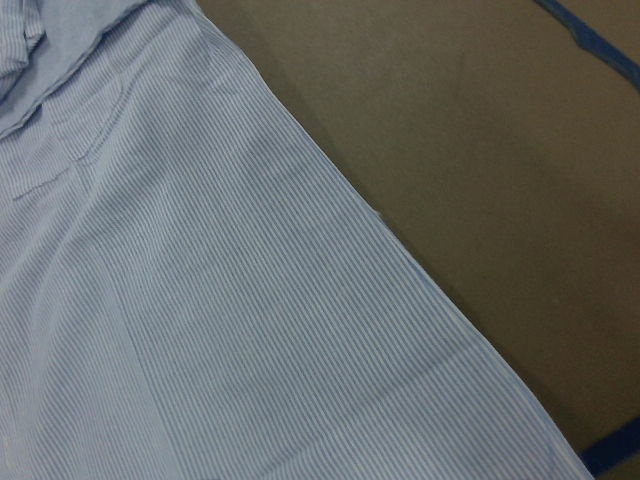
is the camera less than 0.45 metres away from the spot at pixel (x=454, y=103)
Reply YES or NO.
YES
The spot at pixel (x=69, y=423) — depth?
Maybe 26.8 centimetres.
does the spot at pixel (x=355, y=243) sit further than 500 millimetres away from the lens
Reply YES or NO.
NO
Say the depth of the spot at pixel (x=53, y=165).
32.2 centimetres or so.
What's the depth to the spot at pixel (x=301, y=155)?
Close to 24.9 centimetres.
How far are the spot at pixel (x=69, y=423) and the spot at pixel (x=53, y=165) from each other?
Roughly 17.2 centimetres in a straight line.
